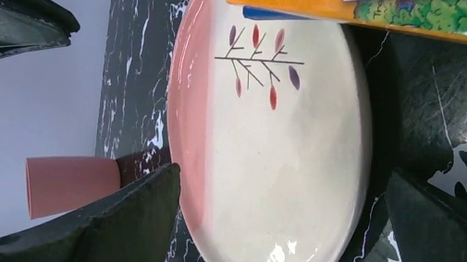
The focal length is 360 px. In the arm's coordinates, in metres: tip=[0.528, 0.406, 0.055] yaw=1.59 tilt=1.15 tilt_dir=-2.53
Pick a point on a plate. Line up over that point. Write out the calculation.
Plate: pixel (269, 119)
Spot straight below the gripper: (332, 166)
Offset right in the image ≈ -0.048 m
Offset up in the image ≈ 0.023 m
Image right, in the arm's axes = (cos(yaw), sin(yaw)) = (cos(1.59), sin(1.59)) = (-0.019, 1.000)
Image up, in the arm's axes = (-sin(yaw), cos(yaw)) = (-1.000, -0.019)
Move = offset right · image right + offset up · image up = -0.048 · (-0.019, 1.000) + 0.023 · (-1.000, -0.019) = (-0.022, -0.048) m
Goal = tip + move = (0.528, 0.406) + (-0.022, -0.048) = (0.506, 0.358) m
Length of the move = √((-0.022)² + (-0.048)²) = 0.053 m
Lined up before moving (within 0.02 m)? 0.053 ≥ 0.02, so no
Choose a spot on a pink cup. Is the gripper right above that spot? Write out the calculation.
Pink cup: pixel (62, 184)
Spot straight below the gripper: (332, 166)
Offset right in the image ≈ -0.402 m
Offset up in the image ≈ -0.053 m
Image right, in the arm's axes = (cos(yaw), sin(yaw)) = (cos(1.59), sin(1.59)) = (-0.019, 1.000)
Image up, in the arm's axes = (-sin(yaw), cos(yaw)) = (-1.000, -0.019)
Move = offset right · image right + offset up · image up = -0.402 · (-0.019, 1.000) + (-0.053) · (-1.000, -0.019) = (0.061, -0.401) m
Goal = tip + move = (0.528, 0.406) + (0.061, -0.401) = (0.589, 0.005) m
Length of the move = √(0.061² + (-0.401)²) = 0.406 m
Lined up (within 0.02 m)? 0.406 ≥ 0.02, so no
